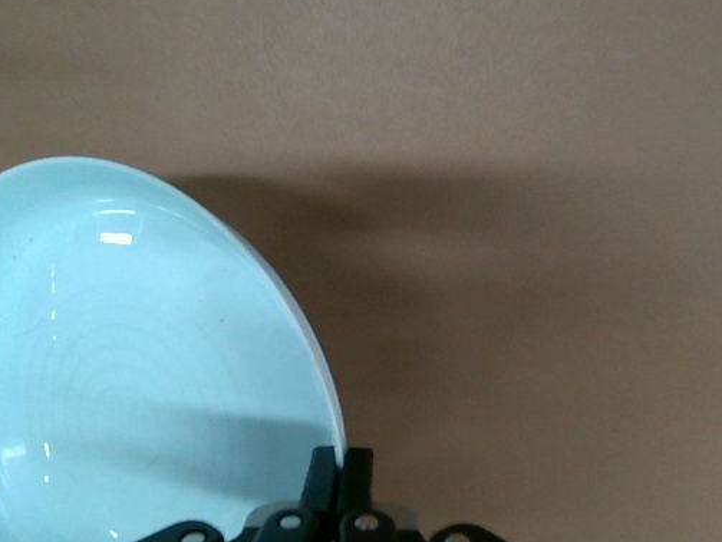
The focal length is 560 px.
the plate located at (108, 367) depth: 19.6 centimeters
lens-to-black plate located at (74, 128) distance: no black plate in view
